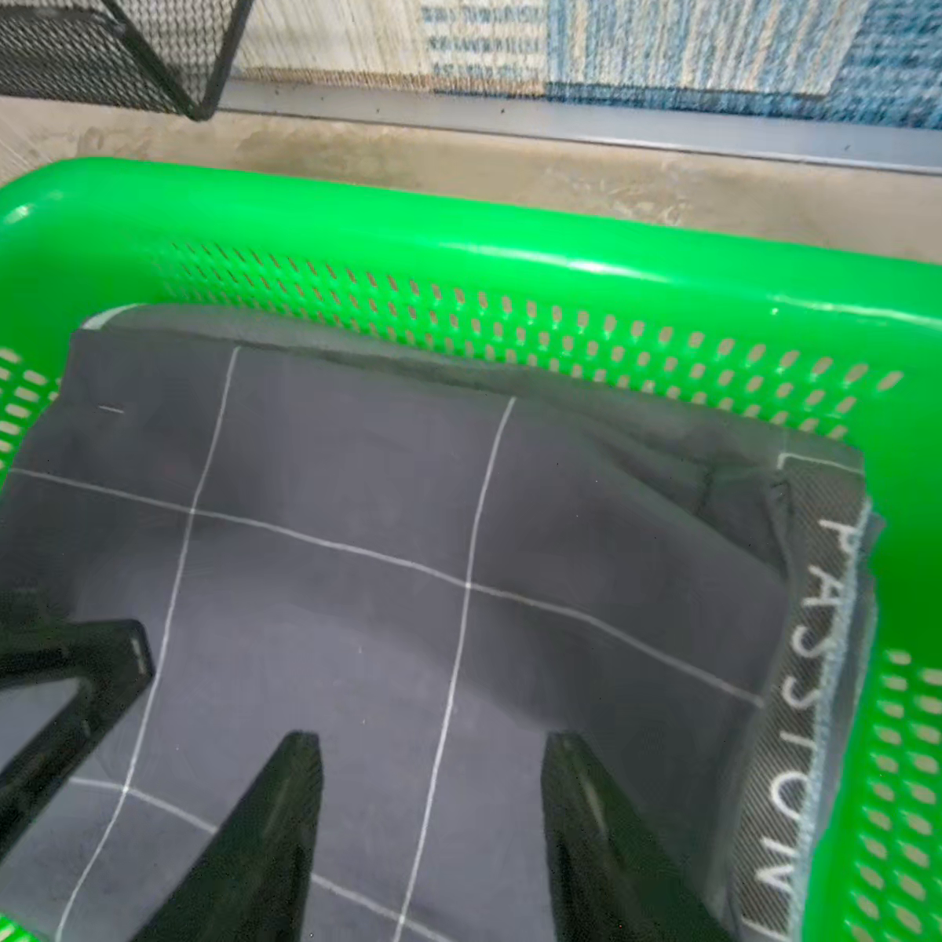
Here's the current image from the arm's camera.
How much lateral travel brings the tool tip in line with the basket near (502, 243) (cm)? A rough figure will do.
Right by 2 centimeters

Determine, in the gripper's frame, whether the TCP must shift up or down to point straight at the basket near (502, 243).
Up

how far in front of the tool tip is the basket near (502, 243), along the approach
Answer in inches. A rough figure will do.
Roughly 4 inches

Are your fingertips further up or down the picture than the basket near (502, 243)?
Down

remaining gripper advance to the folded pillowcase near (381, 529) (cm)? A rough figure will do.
Roughly 7 centimeters

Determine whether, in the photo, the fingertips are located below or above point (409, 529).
Below

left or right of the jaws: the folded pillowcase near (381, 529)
Left

